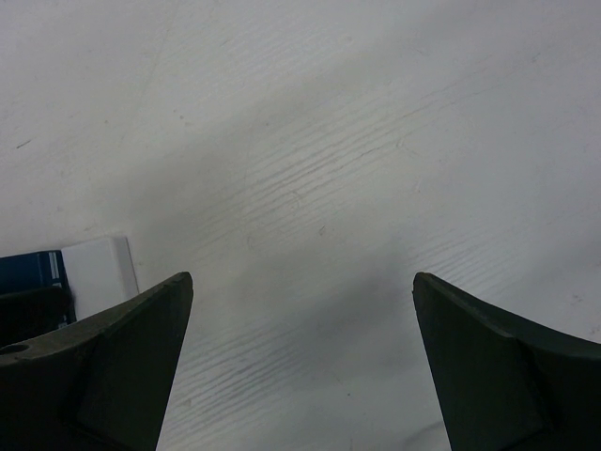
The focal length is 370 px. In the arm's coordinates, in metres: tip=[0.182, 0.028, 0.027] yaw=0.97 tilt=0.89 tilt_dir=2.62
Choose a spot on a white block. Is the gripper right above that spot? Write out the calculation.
White block: at (99, 272)
Spot straight below the gripper: (312, 267)
Gap right in the picture ≈ -0.107 m
Gap up in the picture ≈ -0.003 m
Picture right, in the arm's axes = (cos(yaw), sin(yaw)) = (cos(0.97), sin(0.97)) = (0.565, 0.825)
Picture up, in the arm's axes = (-sin(yaw), cos(yaw)) = (-0.825, 0.565)
Move = gap right × picture right + gap up × picture up = -0.107 × (0.565, 0.825) + (-0.003) × (-0.825, 0.565) = (-0.058, -0.090) m
Goal = tip + move = (0.182, 0.028) + (-0.058, -0.090) = (0.124, -0.062) m
Distance to move = √((-0.058)² + (-0.090)²) = 0.107 m
Lined up (within 0.02 m)? 0.107 ≥ 0.02, so no
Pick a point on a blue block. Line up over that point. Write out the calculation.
Blue block: at (28, 271)
Spot straight below the gripper: (312, 267)
Gap right in the picture ≈ -0.144 m
Gap up in the picture ≈ -0.002 m
Picture right, in the arm's axes = (cos(yaw), sin(yaw)) = (cos(0.97), sin(0.97)) = (0.565, 0.825)
Picture up, in the arm's axes = (-sin(yaw), cos(yaw)) = (-0.825, 0.565)
Move = gap right × picture right + gap up × picture up = -0.144 × (0.565, 0.825) + (-0.002) × (-0.825, 0.565) = (-0.080, -0.120) m
Goal = tip + move = (0.182, 0.028) + (-0.080, -0.120) = (0.102, -0.092) m
Distance to move = √((-0.080)² + (-0.120)²) = 0.144 m
Lined up to begin with (within 0.02 m)? 0.144 ≥ 0.02, so no
